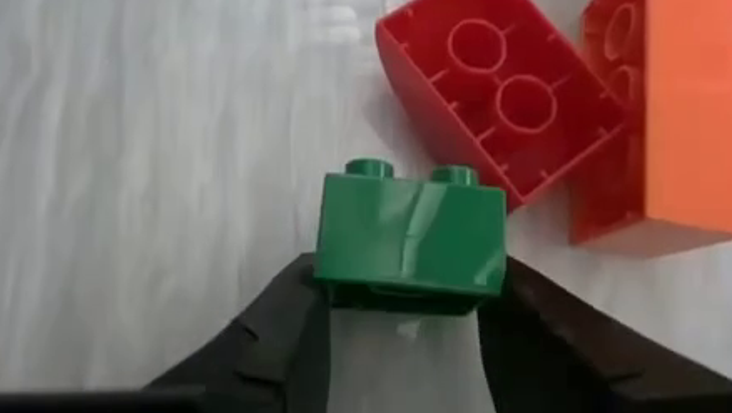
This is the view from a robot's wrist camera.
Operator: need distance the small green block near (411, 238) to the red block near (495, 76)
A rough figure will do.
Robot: That's roughly 2 inches.
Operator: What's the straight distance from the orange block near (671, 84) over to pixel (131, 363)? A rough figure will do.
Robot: Looks like 5 inches.
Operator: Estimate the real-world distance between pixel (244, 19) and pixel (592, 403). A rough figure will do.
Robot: roughly 5 inches
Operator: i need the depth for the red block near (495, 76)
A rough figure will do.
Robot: Roughly 4 inches.
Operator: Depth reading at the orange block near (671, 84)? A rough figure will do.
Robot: About 4 inches.
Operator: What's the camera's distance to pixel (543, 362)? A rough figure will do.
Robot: Depth: 3 inches.
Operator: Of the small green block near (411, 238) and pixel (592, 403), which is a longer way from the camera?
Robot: The small green block near (411, 238) is more distant.
